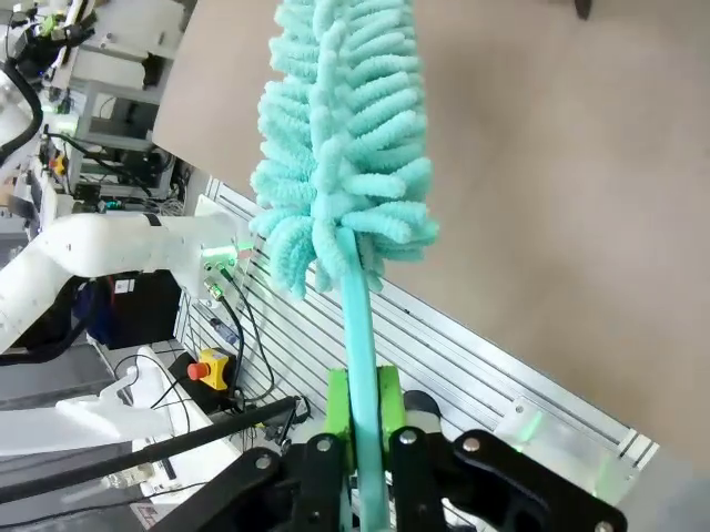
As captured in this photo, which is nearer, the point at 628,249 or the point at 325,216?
the point at 325,216

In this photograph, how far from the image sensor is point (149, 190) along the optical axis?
2.172 metres

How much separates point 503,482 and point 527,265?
13.01 inches

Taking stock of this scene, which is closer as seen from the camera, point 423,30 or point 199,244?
point 423,30

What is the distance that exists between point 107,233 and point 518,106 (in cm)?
61.0

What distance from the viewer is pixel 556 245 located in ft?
1.171

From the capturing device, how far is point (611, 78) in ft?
0.993

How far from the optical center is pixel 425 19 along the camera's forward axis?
0.440 meters

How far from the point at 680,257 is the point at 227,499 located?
391 millimetres

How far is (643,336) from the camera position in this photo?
0.302 m

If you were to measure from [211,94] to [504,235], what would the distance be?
584mm

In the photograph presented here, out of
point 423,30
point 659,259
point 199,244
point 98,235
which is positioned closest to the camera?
point 659,259

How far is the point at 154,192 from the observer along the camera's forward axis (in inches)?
85.82

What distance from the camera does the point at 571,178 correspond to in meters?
0.342

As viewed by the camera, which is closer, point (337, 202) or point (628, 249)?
point (337, 202)

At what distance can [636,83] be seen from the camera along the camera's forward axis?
287 mm

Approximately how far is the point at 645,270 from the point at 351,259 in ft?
1.048

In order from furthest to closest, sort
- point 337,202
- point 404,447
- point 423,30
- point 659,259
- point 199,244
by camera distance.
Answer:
1. point 199,244
2. point 423,30
3. point 659,259
4. point 337,202
5. point 404,447

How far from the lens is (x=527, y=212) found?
14.83 inches

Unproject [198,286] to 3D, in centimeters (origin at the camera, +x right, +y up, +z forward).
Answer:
(-29.3, -1.7, 75.4)

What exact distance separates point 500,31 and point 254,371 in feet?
2.402

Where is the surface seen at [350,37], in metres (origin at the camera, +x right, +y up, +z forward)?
(0.001, 0.095, 0.140)

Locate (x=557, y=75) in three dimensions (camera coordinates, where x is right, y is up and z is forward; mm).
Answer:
(216, 208, 340)
